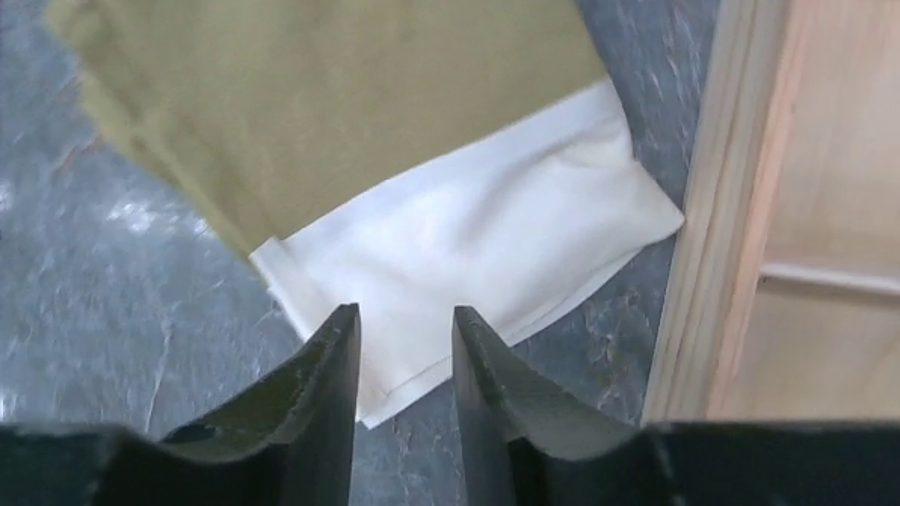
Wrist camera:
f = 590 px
<question>What's the forward offset of the wooden divided box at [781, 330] from the fingertips along the tool axis?</question>
<answer>About 0.038 m</answer>
<question>How far do I need to slide sideways to line up with the wooden divided box?</question>
<answer>Right by 0.144 m</answer>
